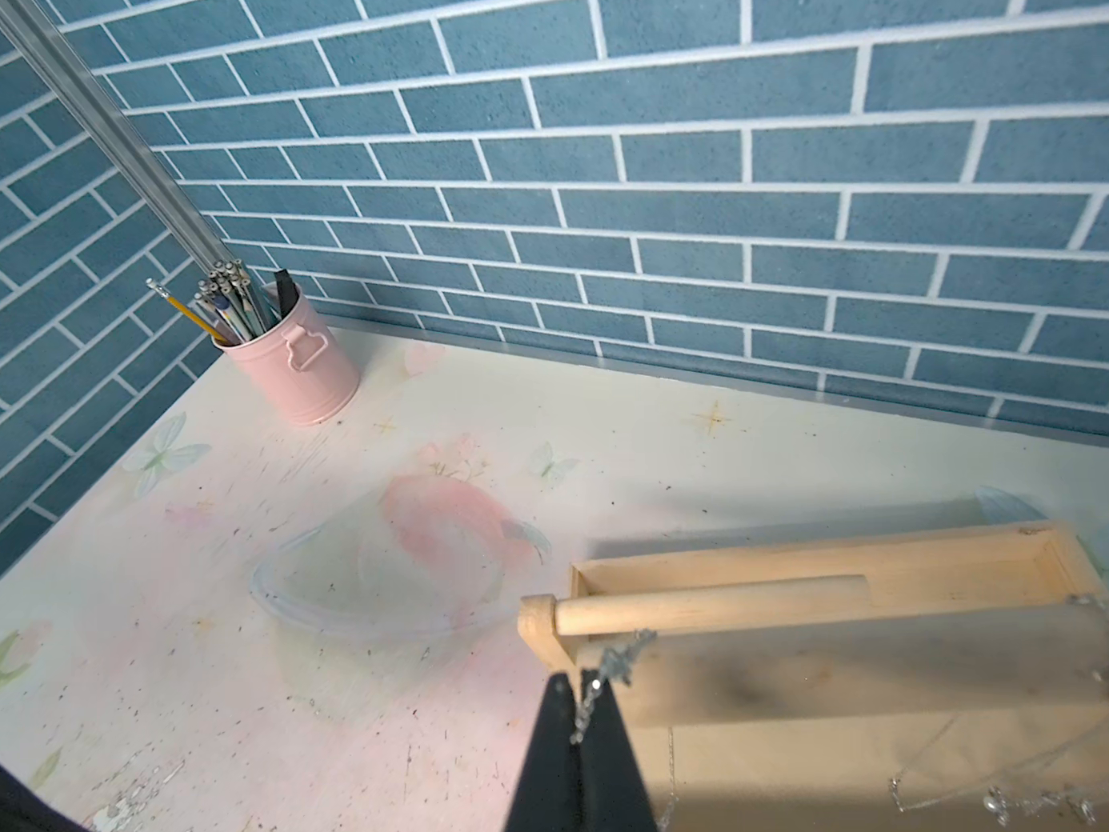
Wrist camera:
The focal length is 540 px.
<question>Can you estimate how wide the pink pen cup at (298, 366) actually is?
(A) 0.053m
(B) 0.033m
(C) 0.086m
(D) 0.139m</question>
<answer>(C)</answer>
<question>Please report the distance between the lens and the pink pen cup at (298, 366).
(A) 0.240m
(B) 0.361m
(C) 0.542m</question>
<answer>(C)</answer>
